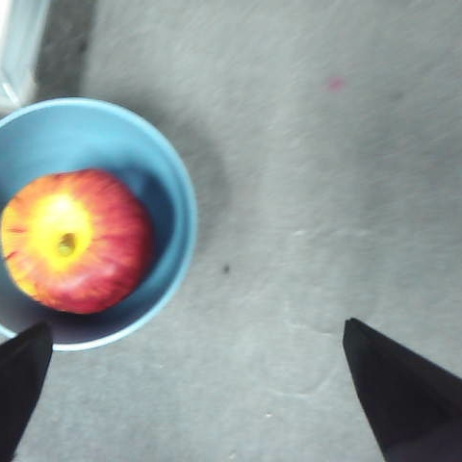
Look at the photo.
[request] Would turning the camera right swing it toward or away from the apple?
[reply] Away from.
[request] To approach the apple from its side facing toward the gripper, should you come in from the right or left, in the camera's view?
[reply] Right.
